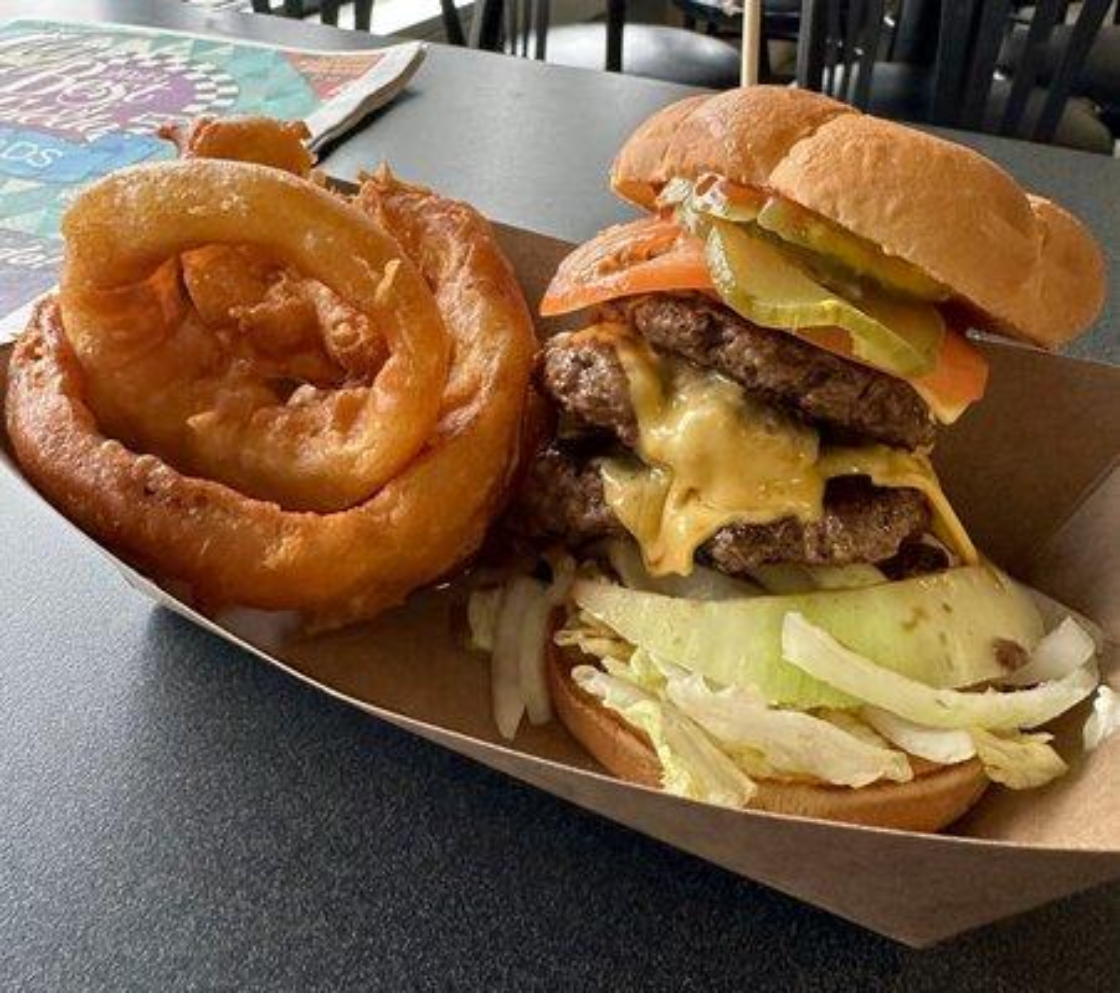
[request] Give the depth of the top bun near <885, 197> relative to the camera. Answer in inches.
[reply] Around 18.2 inches.
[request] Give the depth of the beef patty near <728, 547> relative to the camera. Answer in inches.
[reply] Around 19.3 inches.
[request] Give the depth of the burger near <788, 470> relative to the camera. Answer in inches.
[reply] Around 19.4 inches.
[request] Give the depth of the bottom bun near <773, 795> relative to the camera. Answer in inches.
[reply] Around 18.1 inches.
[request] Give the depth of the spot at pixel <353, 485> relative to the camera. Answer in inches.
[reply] Around 18.3 inches.
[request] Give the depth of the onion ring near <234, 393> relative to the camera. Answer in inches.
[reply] Around 19.0 inches.
